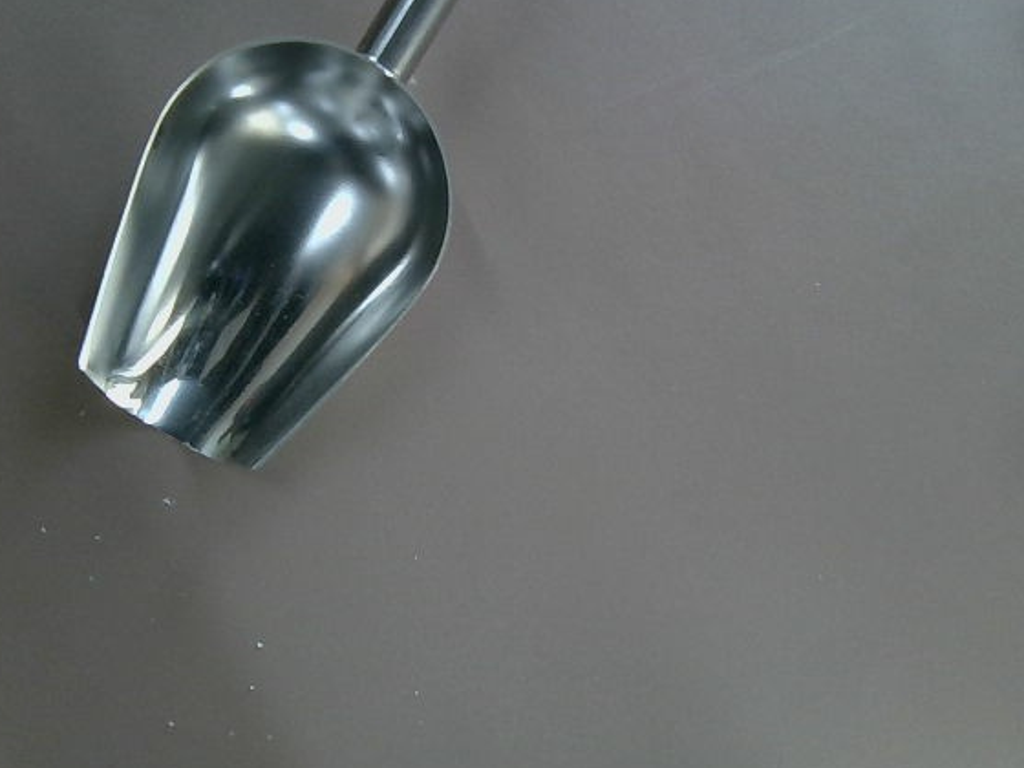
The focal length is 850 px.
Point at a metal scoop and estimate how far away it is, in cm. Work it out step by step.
Location: (280, 234)
Opposite edges: (163, 113), (449, 208)
Span in the image = √((449 − 163)² + (208 − 113)²) = 301 px
Actual span ≈ 9.3 cm
Depth = focal length × actual span ÷ span in the image = 850 × 9.3 ÷ 301 = 26.3 cm
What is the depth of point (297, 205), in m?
0.27
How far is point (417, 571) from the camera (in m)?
0.32
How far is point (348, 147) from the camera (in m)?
0.27
